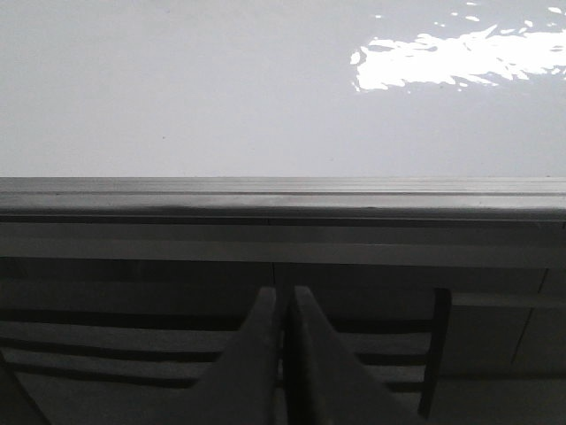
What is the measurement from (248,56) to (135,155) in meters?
0.09

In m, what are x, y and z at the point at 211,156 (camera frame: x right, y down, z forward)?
(-0.042, -0.023, 0.255)

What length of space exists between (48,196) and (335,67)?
0.613 ft

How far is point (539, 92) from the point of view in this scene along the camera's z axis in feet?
0.78

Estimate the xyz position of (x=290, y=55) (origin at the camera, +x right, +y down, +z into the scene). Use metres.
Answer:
(0.004, -0.083, 0.259)

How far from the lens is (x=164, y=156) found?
0.850 ft

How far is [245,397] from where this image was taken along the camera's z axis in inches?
2.64

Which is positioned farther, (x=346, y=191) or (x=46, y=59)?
(x=46, y=59)

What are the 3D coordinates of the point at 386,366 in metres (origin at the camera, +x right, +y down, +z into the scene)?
(0.090, 0.150, 0.384)

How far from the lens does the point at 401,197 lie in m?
0.24

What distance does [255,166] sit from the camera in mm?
251

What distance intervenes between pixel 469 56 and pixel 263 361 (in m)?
0.23

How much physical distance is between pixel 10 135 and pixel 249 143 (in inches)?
5.95

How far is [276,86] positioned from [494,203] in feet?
0.45

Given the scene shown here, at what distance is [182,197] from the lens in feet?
0.82

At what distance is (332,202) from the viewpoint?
240 mm

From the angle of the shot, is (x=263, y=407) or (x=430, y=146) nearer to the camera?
(x=263, y=407)

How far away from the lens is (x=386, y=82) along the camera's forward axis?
24.9cm

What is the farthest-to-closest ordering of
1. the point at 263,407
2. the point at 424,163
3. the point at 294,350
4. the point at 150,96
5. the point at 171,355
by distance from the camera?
the point at 171,355 → the point at 150,96 → the point at 424,163 → the point at 294,350 → the point at 263,407

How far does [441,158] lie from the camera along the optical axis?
23.8cm

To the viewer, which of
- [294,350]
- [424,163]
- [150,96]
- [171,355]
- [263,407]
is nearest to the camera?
[263,407]

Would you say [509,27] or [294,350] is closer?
[294,350]

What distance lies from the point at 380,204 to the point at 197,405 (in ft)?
0.61
